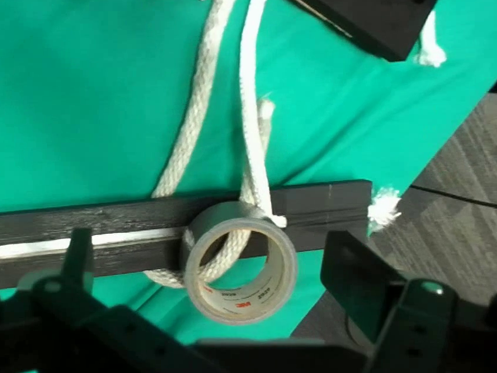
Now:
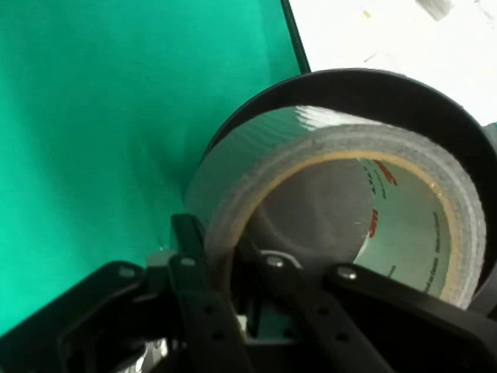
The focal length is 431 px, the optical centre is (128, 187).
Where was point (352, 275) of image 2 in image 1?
on the gripper
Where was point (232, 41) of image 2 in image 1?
out of view
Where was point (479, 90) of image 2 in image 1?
out of view
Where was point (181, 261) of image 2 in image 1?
on the gripper
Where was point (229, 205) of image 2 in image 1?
moved
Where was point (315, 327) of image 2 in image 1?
on the gripper
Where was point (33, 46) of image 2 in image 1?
out of view
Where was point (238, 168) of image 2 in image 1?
moved
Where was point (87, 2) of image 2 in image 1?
out of view
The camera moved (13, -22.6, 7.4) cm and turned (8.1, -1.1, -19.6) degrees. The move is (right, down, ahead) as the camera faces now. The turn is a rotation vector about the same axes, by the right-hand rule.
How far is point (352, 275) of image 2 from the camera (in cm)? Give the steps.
Match in image 1: it moves with the camera, so can't triangulate
Depth ≈ 11.8 cm
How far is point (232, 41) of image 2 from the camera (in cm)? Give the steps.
Match in image 1: out of view, so can't triangulate
Depth ≈ 31.2 cm
